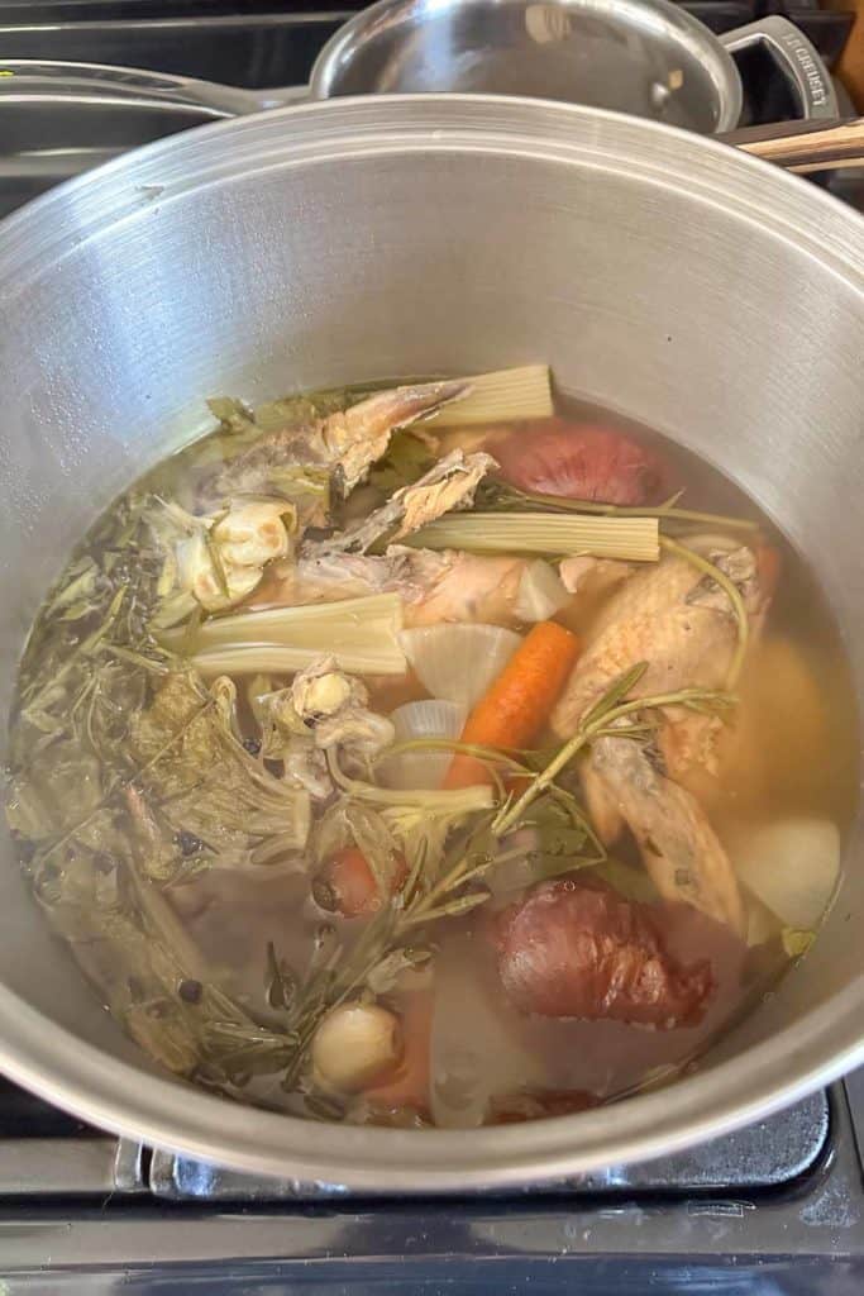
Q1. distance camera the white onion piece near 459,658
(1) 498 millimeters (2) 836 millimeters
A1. 1

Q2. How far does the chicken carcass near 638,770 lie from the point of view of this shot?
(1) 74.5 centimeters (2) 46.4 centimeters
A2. 2

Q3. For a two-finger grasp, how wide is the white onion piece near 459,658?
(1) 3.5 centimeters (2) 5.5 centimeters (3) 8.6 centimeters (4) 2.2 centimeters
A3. 1

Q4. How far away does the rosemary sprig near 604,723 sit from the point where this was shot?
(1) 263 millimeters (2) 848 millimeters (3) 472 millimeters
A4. 3

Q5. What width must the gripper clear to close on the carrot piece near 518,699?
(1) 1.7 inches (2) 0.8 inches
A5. 2

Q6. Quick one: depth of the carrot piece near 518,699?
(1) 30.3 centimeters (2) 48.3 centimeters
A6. 2

